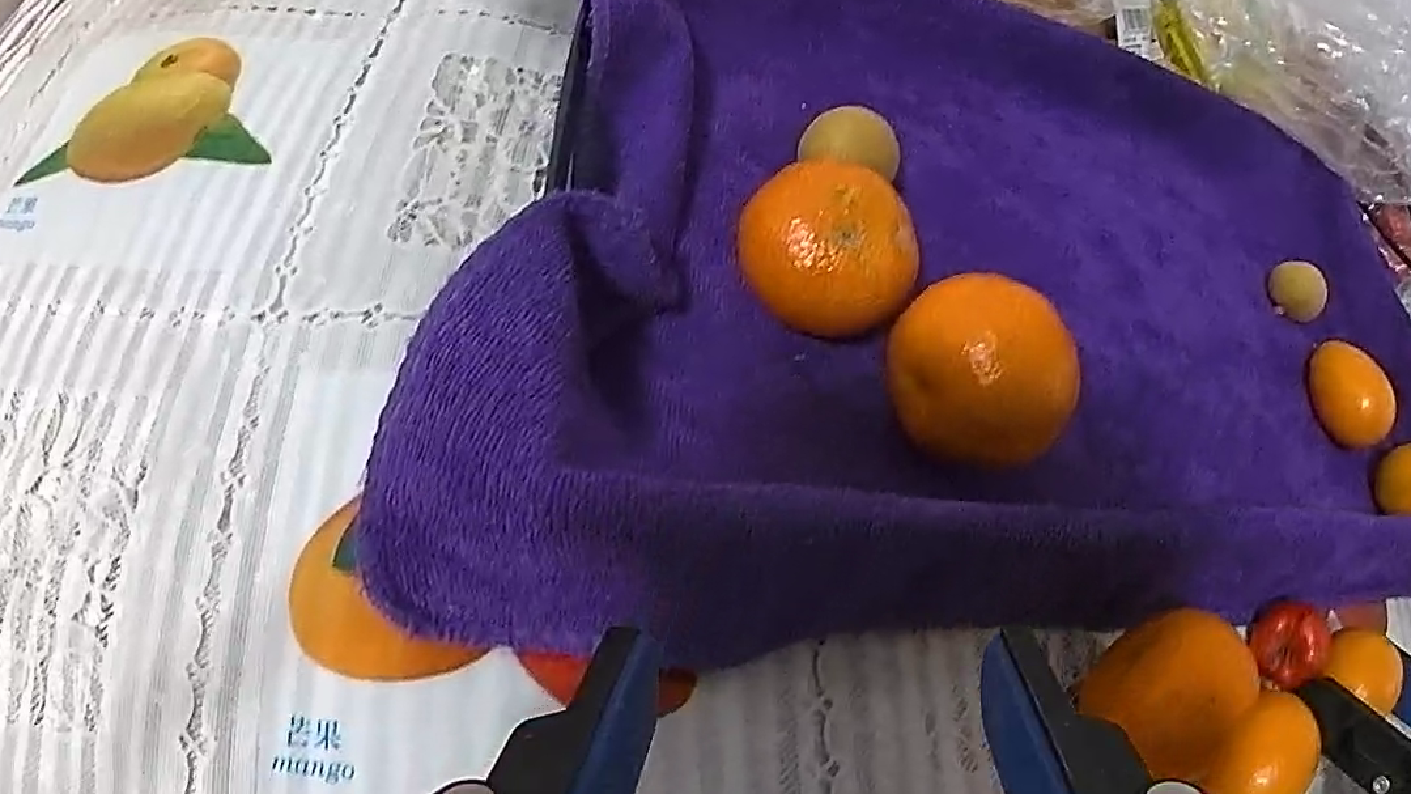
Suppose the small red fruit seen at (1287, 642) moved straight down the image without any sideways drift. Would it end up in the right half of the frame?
yes

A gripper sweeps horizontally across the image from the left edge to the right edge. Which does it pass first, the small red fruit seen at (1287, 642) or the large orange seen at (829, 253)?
the large orange

